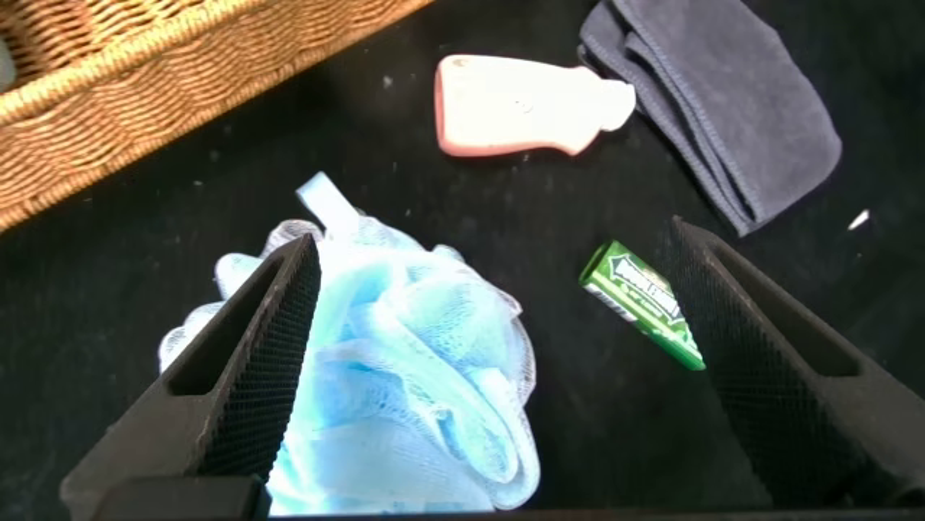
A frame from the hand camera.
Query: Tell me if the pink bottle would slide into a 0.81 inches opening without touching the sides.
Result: nope
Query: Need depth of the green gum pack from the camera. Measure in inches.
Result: roughly 10 inches
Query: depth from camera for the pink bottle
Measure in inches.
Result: roughly 10 inches
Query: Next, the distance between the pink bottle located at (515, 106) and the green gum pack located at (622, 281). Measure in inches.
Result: roughly 4 inches
